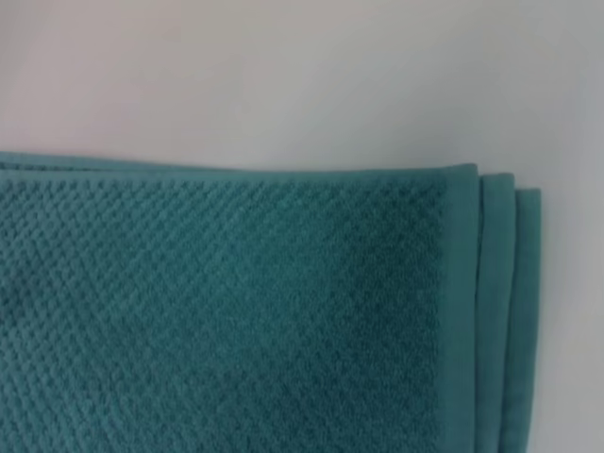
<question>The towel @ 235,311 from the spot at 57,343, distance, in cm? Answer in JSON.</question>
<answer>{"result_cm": 9}</answer>
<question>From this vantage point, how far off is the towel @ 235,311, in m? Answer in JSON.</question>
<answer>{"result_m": 0.28}</answer>
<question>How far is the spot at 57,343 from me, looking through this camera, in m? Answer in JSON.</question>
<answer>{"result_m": 0.29}</answer>
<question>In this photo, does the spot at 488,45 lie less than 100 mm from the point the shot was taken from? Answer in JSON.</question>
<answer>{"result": false}</answer>
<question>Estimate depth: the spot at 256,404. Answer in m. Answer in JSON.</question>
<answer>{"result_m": 0.27}</answer>
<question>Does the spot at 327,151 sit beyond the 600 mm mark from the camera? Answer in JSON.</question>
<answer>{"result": false}</answer>
